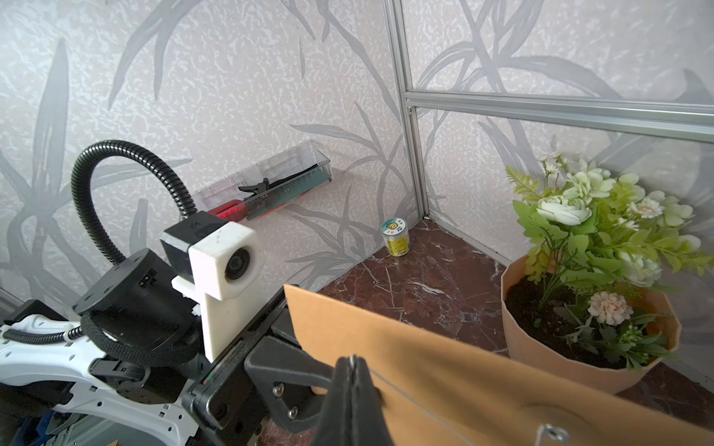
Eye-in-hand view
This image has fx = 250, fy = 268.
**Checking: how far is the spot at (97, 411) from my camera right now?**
roughly 35.6 centimetres

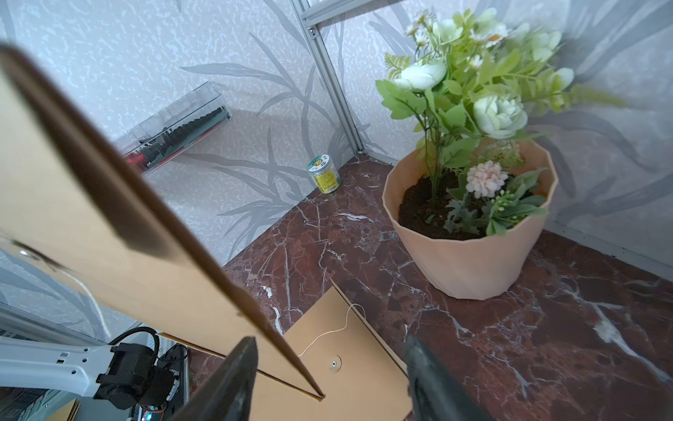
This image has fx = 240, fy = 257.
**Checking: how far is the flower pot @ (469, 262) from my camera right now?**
roughly 28.5 centimetres

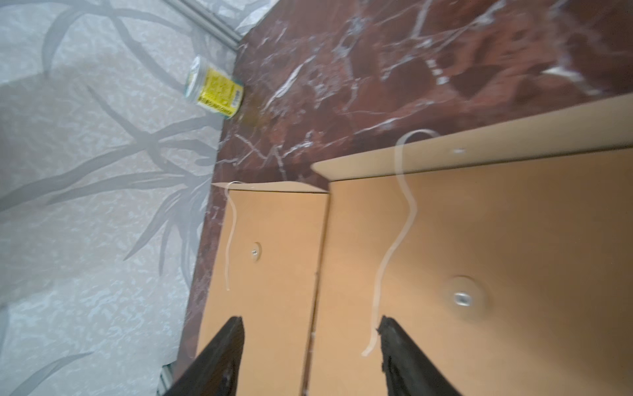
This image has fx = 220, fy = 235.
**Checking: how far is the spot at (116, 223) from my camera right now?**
roughly 42.6 centimetres

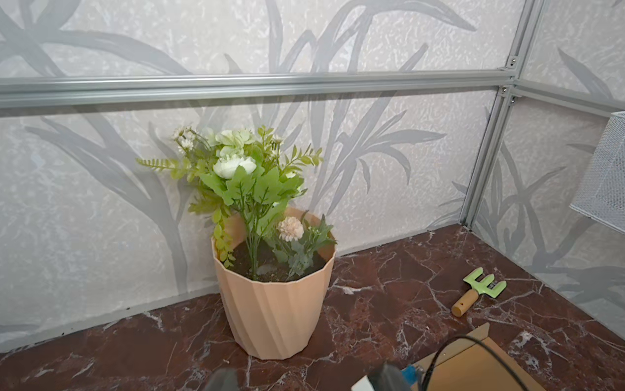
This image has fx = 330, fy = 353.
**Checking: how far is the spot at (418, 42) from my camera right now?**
roughly 69.9 centimetres

